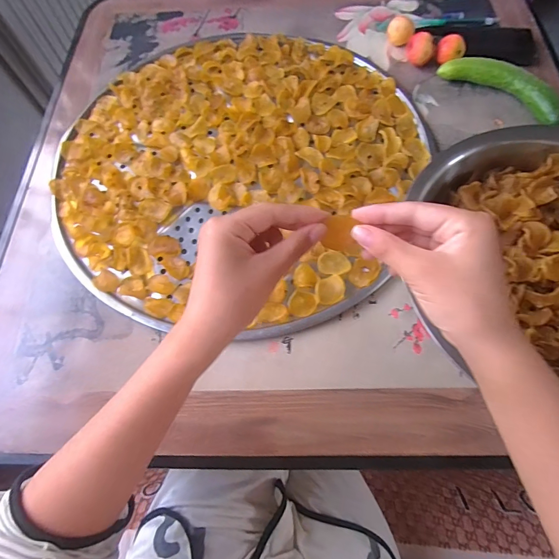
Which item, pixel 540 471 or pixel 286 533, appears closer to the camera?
pixel 540 471

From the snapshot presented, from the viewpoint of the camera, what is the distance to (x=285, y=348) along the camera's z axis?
38.2cm

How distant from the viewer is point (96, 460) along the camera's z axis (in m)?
0.237

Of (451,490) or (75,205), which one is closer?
(75,205)

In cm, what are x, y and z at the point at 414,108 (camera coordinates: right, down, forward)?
(19.7, -24.9, 50.5)

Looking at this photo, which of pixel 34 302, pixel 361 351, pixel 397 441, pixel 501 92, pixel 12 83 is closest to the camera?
pixel 397 441

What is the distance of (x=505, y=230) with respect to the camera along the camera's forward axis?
0.362 meters

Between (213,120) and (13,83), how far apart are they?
94.8cm

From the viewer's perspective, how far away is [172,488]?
1.380 feet

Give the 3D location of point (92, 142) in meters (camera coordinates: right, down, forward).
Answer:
(-0.270, -0.197, 0.500)

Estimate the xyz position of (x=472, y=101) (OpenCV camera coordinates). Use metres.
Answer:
(0.285, -0.263, 0.513)

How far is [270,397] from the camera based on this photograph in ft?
1.202

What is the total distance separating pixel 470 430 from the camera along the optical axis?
1.106 feet

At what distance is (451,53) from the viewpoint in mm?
517

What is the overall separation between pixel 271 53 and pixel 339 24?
0.467 feet

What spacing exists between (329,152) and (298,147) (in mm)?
44

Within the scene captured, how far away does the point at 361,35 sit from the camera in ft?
1.901

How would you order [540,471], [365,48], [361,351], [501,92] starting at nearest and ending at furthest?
1. [540,471]
2. [361,351]
3. [501,92]
4. [365,48]

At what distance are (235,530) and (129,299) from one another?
0.285 meters

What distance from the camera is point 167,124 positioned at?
1.678ft

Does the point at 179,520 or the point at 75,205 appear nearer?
the point at 179,520

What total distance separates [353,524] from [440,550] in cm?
19.6

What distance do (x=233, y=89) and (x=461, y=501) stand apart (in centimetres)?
71.4
